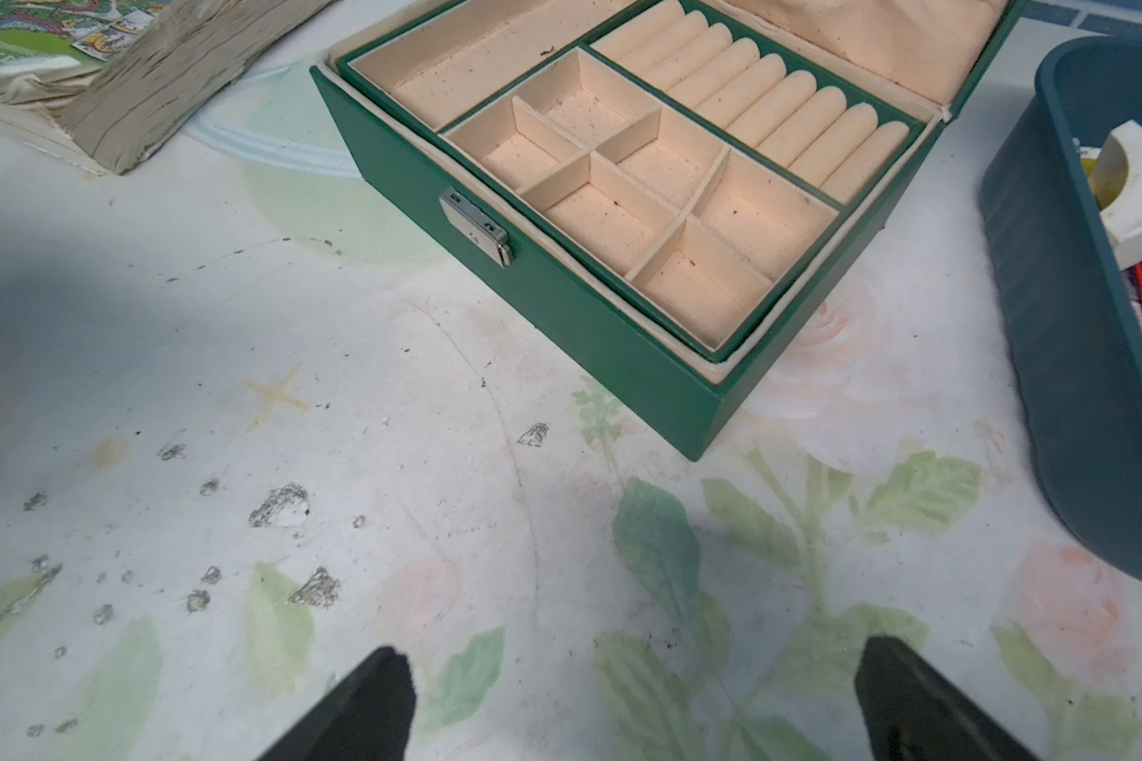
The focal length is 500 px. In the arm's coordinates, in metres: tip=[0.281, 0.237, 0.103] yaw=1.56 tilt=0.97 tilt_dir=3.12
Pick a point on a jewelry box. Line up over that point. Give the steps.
Jewelry box: pixel (599, 334)
Where the gripper would land: (620, 667)
Gap right in the picture ≈ -0.010 m
Gap up in the picture ≈ 0.107 m
Picture right, in the arm's axes = (cos(yaw), sin(yaw)) = (cos(1.56), sin(1.56)) = (0.011, 1.000)
Picture up, in the arm's axes = (-sin(yaw), cos(yaw)) = (-1.000, 0.011)
Move = gap right × picture right + gap up × picture up = -0.010 × (0.011, 1.000) + 0.107 × (-1.000, 0.011) = (-0.107, -0.009) m
Goal = tip + move = (0.281, 0.237) + (-0.107, -0.009) = (0.174, 0.228) m
Length of the move = √((-0.107)² + (-0.009)²) = 0.107 m
Already lined up (within 0.02 m)? 0.107 ≥ 0.02, so no
